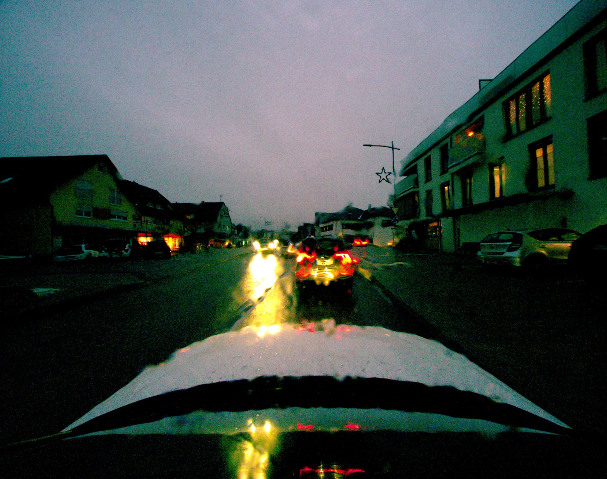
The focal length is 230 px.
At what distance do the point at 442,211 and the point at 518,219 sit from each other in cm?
701

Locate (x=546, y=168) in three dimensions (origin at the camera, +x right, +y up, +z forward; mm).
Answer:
(11605, 3343, 11036)

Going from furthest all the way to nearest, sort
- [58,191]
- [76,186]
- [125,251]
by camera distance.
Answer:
[76,186] > [58,191] > [125,251]

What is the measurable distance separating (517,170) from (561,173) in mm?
2267

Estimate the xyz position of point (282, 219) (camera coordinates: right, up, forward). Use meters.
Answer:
(-2.20, 1.55, 19.57)

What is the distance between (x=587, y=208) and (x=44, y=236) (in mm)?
40106

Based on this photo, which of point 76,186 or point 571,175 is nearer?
point 571,175

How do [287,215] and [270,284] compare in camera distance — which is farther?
[287,215]

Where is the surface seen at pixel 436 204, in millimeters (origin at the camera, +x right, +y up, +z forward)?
(11353, 2909, 19964)

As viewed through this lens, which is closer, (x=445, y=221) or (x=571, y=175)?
(x=571, y=175)

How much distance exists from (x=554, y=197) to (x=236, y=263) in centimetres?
1685

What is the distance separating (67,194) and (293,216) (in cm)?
2533

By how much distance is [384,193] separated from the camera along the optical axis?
17.0 meters

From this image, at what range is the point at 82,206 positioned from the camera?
85.4 feet

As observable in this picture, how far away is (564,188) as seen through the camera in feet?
33.0

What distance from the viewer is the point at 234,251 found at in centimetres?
2700

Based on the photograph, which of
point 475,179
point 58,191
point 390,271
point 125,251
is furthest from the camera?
point 58,191

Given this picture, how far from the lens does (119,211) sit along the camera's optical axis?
1218 inches

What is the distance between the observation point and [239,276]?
30.6ft

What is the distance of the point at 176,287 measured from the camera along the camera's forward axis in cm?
722

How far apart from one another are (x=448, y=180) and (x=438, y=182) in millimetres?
1350

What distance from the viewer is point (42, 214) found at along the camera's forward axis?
22846 mm

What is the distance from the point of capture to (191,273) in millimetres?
10285
